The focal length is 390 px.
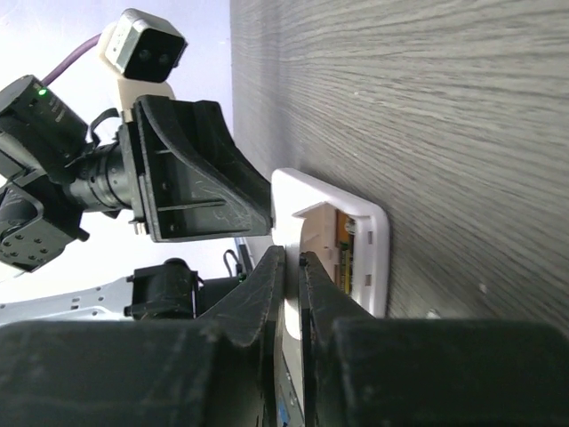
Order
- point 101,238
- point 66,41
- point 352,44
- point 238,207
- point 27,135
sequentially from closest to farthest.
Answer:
point 352,44 < point 238,207 < point 27,135 < point 66,41 < point 101,238

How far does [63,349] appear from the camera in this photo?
3.4 centimetres

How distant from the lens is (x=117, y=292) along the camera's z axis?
47.6cm

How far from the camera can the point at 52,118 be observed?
0.29 metres

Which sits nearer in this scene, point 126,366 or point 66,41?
point 126,366

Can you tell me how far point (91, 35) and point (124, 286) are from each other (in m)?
0.41

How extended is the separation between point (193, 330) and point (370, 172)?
0.423 feet

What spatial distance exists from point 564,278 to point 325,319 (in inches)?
1.91

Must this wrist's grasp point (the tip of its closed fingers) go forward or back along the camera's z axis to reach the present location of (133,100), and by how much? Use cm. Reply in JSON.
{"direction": "forward", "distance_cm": 13.5}

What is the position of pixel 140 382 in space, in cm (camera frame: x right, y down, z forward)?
(-1.2, 1.4, 3.2)

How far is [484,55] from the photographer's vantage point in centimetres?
9.1

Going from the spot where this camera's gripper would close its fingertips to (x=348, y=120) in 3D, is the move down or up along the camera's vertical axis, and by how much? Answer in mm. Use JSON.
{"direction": "up", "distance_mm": 60}

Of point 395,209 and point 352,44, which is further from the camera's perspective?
point 352,44

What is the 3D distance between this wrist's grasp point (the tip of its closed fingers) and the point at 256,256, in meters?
0.36

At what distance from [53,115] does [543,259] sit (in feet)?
1.05

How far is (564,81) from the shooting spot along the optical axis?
71mm

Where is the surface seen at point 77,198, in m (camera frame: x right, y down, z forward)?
(-0.173, -0.012, 0.329)

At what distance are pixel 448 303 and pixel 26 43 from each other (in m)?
0.73

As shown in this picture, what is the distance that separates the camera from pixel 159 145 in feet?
0.87

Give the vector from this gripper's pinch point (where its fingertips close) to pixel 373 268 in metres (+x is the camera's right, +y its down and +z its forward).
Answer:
(0.031, 0.003, -0.005)

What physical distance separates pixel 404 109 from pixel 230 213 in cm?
15.8

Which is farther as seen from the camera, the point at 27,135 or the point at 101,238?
the point at 101,238

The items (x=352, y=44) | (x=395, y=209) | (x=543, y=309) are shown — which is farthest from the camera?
(x=352, y=44)

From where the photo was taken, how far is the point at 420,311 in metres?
0.13

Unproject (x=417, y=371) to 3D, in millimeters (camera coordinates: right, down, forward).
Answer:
(11, 13, 32)

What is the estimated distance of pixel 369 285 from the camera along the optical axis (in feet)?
0.48

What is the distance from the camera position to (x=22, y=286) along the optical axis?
75.8cm
